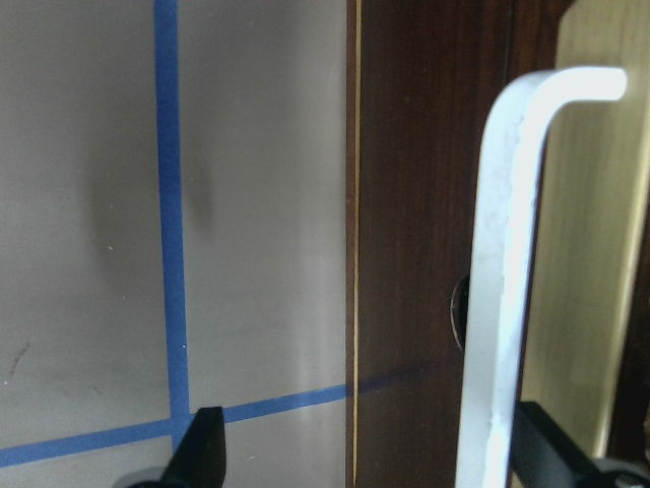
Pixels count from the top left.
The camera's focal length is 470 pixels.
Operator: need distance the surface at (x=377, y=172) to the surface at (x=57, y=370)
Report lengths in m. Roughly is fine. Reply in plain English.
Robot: The vector from the surface at (x=377, y=172) to the surface at (x=57, y=370) has a length of 0.18m.
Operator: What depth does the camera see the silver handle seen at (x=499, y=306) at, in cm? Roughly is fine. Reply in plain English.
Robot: From the viewpoint of this photo, the silver handle seen at (x=499, y=306) is 12cm away.
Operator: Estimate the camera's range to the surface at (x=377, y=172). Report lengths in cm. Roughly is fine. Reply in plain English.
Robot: Measured from the camera, the surface at (x=377, y=172) is 24cm away.
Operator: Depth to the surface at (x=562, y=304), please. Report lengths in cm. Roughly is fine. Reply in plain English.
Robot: Looking through the camera, the surface at (x=562, y=304) is about 13cm away.
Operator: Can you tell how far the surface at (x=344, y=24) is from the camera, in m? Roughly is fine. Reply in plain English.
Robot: The surface at (x=344, y=24) has a depth from the camera of 0.25m.
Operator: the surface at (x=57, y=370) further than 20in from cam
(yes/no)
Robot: no
